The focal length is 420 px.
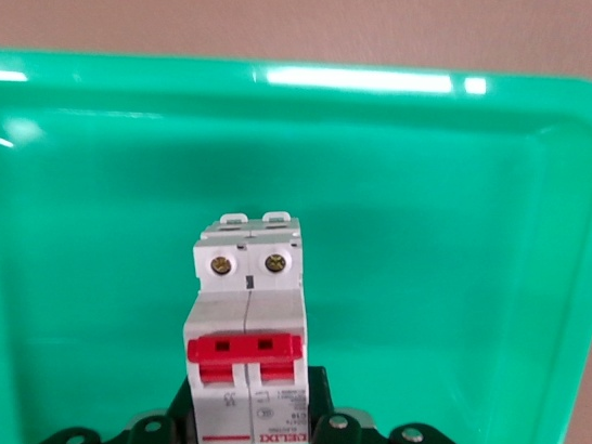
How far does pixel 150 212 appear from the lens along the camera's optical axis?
8.56 inches

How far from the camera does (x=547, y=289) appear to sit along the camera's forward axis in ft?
0.664

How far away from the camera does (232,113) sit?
0.659 feet

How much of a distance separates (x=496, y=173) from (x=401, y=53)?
7.4cm

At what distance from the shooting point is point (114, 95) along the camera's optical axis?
19.0cm

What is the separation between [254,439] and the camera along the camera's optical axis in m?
0.131

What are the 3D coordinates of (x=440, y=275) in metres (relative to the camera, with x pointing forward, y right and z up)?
(0.222, 0.076, -0.028)

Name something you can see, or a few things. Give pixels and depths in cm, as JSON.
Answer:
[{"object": "breaker", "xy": [252, 348], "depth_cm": 12.3}]

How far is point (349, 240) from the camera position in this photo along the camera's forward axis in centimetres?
21.9

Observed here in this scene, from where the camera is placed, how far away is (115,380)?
243 millimetres

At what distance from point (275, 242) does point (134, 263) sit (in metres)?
0.113

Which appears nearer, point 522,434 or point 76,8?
point 76,8

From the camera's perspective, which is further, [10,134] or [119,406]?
[119,406]

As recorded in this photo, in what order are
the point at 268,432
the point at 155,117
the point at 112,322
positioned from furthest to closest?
the point at 112,322
the point at 155,117
the point at 268,432

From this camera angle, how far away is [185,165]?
21.1 cm

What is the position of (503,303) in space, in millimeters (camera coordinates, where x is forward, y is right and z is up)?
(225, 111, -44)

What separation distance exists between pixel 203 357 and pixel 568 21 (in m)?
0.210

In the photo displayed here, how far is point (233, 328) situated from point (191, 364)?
1.7 cm
